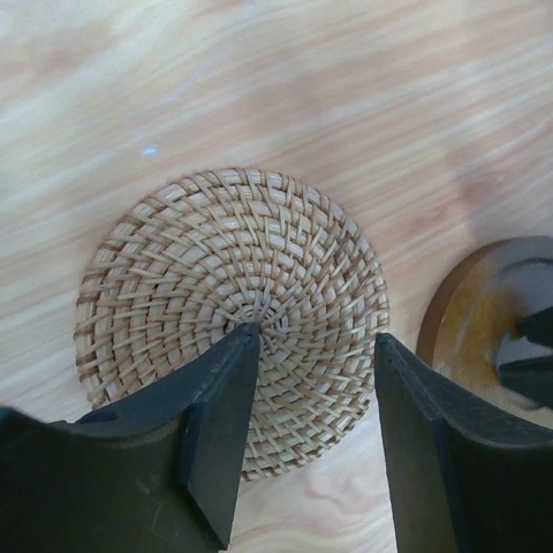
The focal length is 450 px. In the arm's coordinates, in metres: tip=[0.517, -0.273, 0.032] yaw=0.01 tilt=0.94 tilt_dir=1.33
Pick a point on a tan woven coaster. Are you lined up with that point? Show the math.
Tan woven coaster: at (227, 248)
Spot straight below the gripper: (303, 333)
Gap right in the image: about -0.027 m
Gap up in the image: about 0.029 m
Image right, in the arm's axes = (cos(yaw), sin(yaw)) = (cos(0.01), sin(0.01)) = (1.000, 0.010)
Image up, in the arm's axes = (-sin(yaw), cos(yaw)) = (-0.010, 1.000)
Move = gap right * image right + gap up * image up = -0.027 * (1.000, 0.010) + 0.029 * (-0.010, 1.000) = (-0.027, 0.029) m
Goal = tip + move = (0.517, -0.273) + (-0.027, 0.029) = (0.490, -0.244) m
Length of the move = sqrt((-0.027)^2 + 0.029^2) = 0.040 m
Lined up (within 0.02 m)? 0.040 >= 0.02, so no
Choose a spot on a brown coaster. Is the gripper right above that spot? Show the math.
Brown coaster: at (510, 279)
Spot straight below the gripper: (303, 333)
Gap right in the image: about 0.088 m
Gap up in the image: about 0.023 m
Image right, in the arm's axes = (cos(yaw), sin(yaw)) = (cos(0.01), sin(0.01)) = (1.000, 0.010)
Image up, in the arm's axes = (-sin(yaw), cos(yaw)) = (-0.010, 1.000)
Move = gap right * image right + gap up * image up = 0.088 * (1.000, 0.010) + 0.023 * (-0.010, 1.000) = (0.088, 0.024) m
Goal = tip + move = (0.517, -0.273) + (0.088, 0.024) = (0.605, -0.249) m
Length of the move = sqrt(0.088^2 + 0.024^2) = 0.091 m
Lined up (within 0.02 m)? 0.091 >= 0.02, so no
